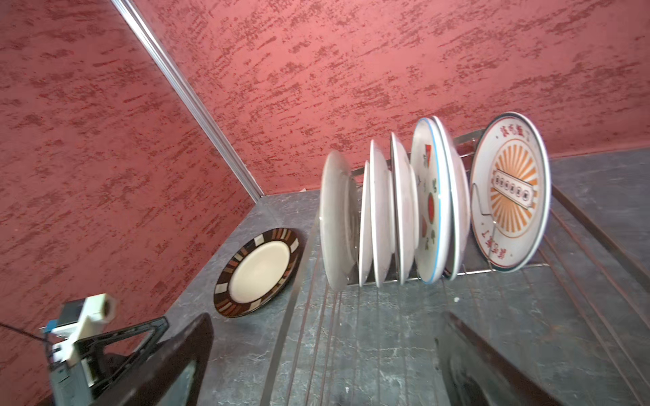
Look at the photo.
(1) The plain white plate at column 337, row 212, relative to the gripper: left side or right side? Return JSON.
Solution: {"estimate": "right"}
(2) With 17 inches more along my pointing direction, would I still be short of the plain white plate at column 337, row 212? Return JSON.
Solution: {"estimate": false}
